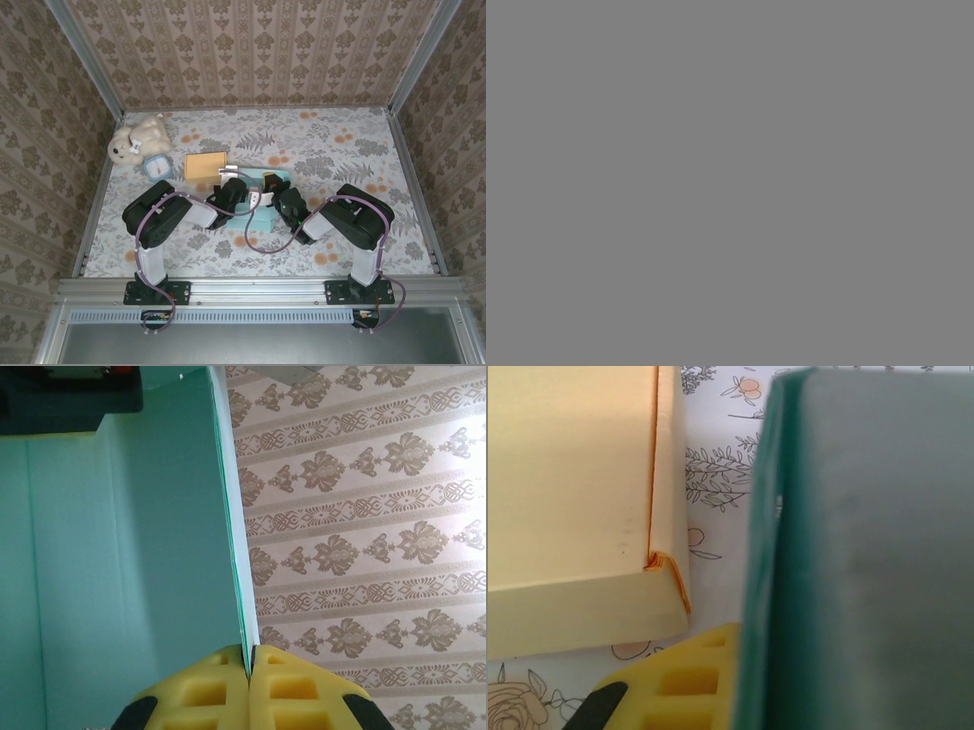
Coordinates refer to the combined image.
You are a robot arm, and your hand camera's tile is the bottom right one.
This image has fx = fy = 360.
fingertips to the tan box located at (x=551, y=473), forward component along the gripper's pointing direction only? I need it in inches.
1.0 in
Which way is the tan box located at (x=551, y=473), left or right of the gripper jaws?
left
